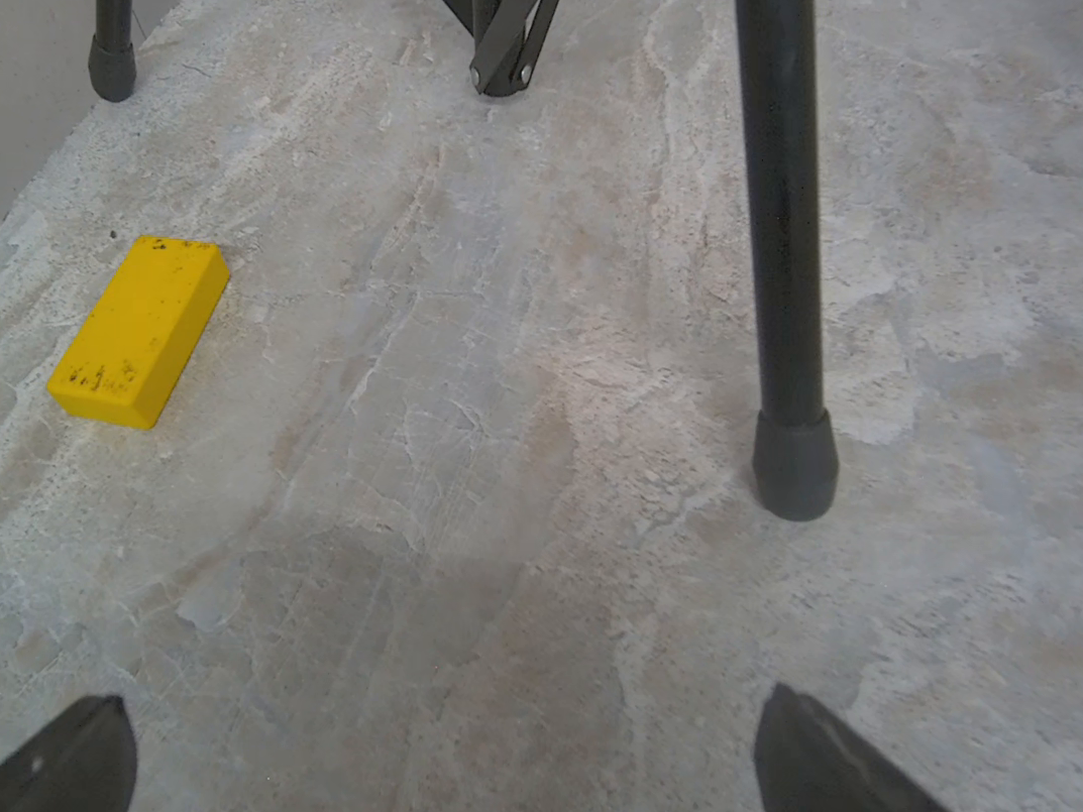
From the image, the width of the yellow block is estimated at 3.3 cm.
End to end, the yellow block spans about 6.0 cm.
